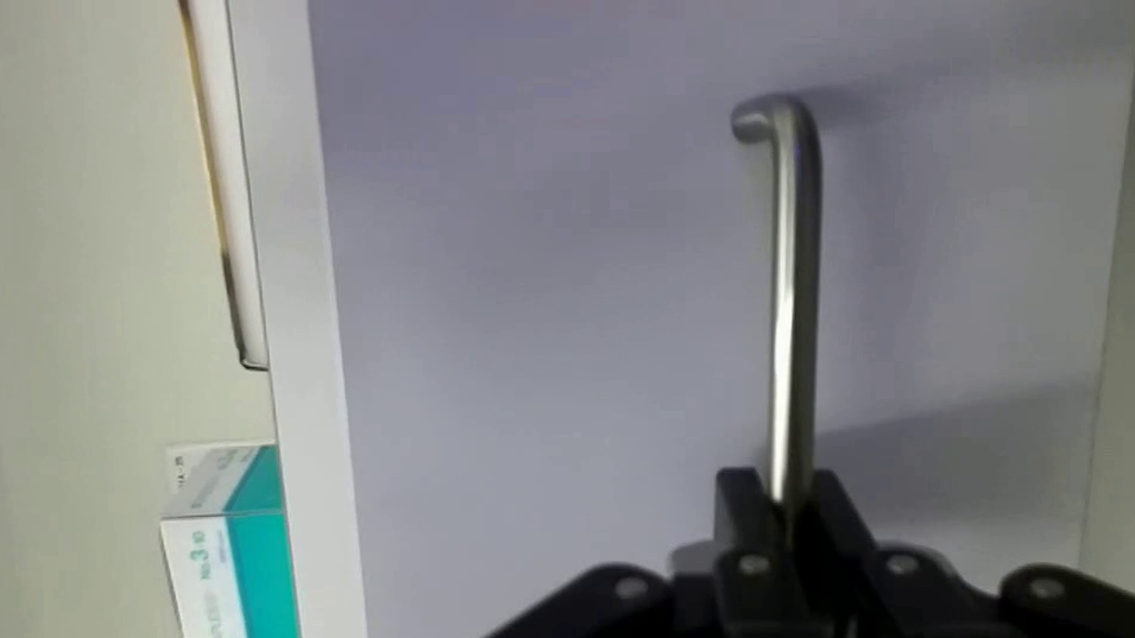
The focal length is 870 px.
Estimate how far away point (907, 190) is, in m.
0.17
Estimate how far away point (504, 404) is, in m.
0.18
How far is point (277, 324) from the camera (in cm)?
30.8
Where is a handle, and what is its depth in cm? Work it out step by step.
Pixel: (770, 120)
Edge pixels: (771, 95), (810, 487)
Span in pixels = sqrt((810 - 771)**2 + (487 - 95)**2) = 394 px
Physical span ~ 7.1 cm
Depth = focal length * physical span / span in pixels = 870 * 7.1 / 394 = 15.7 cm
